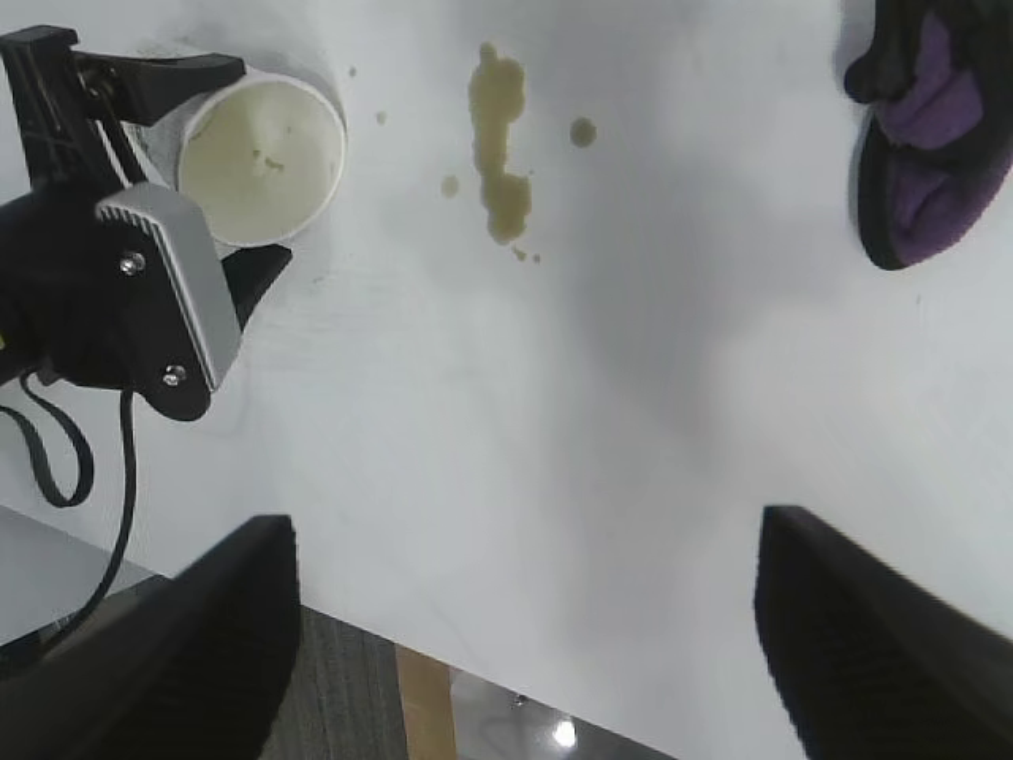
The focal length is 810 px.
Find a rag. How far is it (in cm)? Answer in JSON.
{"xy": [934, 129], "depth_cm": 22.5}
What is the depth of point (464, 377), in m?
0.398
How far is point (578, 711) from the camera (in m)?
0.394
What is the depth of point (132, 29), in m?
0.495
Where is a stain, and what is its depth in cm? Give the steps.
Pixel: (504, 159)
Opposite edges: (494, 46), (505, 245)
Size in pixels = √((505 − 494)² + (245 − 46)²) = 199 px
Physical size ≈ 8.5 cm
Distance from the camera = focal length × physical size ÷ size in pixels = 810 × 8.5 ÷ 199 = 34.6 cm
